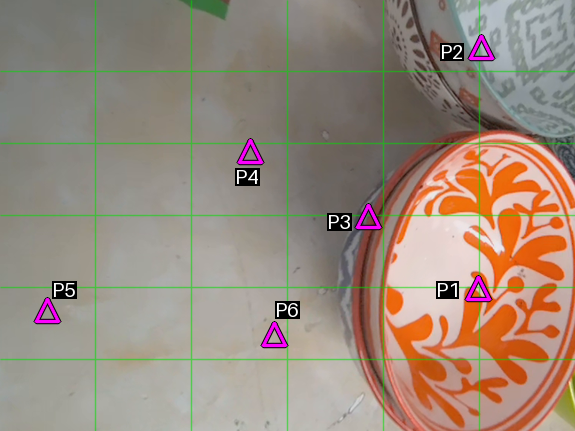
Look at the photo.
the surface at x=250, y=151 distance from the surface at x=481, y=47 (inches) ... 4.6
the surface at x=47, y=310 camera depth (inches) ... 7.4
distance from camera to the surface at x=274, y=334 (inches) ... 8.6
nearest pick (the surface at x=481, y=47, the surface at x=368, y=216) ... surface at x=368, y=216
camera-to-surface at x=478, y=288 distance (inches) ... 8.6
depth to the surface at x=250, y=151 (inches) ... 8.3
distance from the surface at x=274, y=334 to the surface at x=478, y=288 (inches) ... 3.6
